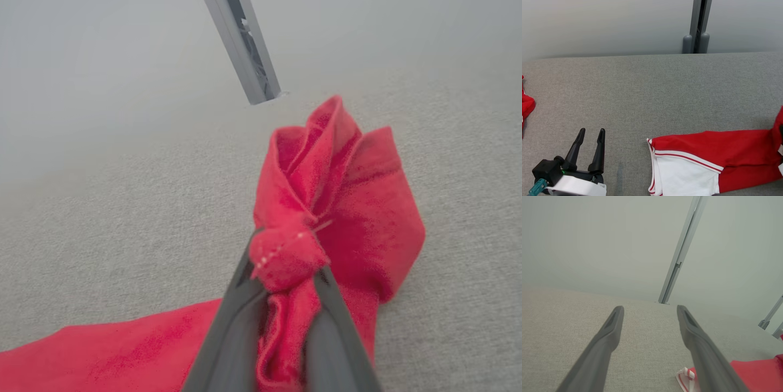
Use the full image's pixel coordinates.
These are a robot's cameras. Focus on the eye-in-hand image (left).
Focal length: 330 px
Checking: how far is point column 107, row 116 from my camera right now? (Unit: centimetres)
69.9

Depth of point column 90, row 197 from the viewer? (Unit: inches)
13.4

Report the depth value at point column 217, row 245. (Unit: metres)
0.220

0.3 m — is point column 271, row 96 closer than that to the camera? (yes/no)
No.

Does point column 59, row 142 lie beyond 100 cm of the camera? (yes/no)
No.

